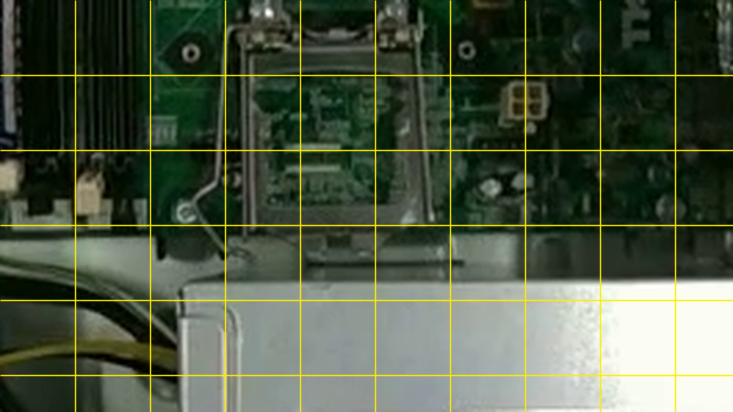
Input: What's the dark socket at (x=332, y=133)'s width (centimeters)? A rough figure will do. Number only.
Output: 5
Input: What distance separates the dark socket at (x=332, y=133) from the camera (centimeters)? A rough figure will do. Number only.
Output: 30
